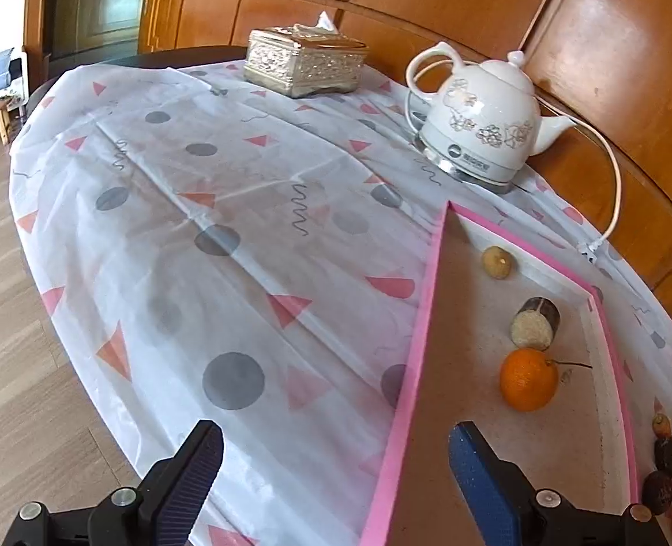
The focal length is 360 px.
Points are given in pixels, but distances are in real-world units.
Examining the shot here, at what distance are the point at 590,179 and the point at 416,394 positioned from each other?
0.480 m

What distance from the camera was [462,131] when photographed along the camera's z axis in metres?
0.377

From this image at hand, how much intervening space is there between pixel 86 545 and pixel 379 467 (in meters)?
0.128

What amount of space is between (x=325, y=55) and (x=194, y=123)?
229mm

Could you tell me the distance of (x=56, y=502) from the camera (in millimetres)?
374

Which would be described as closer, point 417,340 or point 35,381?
point 417,340

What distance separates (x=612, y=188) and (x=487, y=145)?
22.6 centimetres

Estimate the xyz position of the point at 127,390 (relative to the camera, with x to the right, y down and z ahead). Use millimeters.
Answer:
(-109, 57, 153)

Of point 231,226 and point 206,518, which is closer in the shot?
point 206,518

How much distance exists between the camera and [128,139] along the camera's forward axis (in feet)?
0.928

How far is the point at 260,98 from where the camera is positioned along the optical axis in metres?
0.425

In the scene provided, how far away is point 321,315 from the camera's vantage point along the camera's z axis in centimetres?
19.6

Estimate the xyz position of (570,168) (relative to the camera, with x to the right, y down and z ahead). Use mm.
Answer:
(346, -172, 432)

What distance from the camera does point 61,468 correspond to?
1.381 feet

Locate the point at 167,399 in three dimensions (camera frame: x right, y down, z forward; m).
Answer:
(-0.082, 0.059, 0.149)

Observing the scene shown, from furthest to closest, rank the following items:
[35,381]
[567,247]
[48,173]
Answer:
[35,381], [567,247], [48,173]

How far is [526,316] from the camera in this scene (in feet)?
0.702

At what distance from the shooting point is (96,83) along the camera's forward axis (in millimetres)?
340

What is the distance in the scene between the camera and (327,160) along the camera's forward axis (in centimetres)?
32.4

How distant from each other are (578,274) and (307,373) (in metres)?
0.314

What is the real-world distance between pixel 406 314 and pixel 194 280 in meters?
0.128

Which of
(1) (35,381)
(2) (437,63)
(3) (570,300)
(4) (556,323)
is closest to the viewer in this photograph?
(4) (556,323)

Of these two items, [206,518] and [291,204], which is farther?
[291,204]
